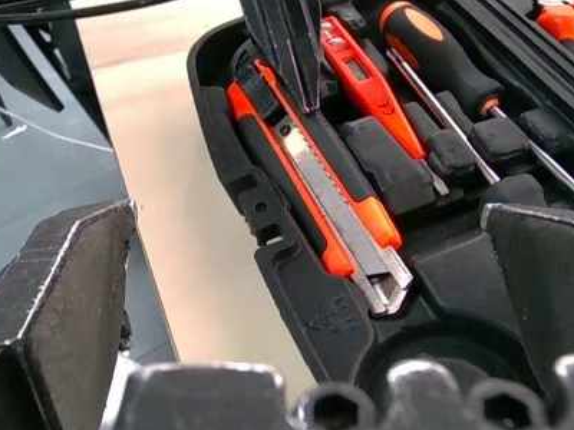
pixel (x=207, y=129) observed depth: 24.0 centimeters
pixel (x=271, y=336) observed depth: 21.0 centimeters
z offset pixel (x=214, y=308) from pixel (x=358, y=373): 4.5 centimeters
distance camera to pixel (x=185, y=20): 34.2 centimeters
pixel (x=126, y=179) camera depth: 26.5 centimeters
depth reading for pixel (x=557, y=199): 21.7 centimeters
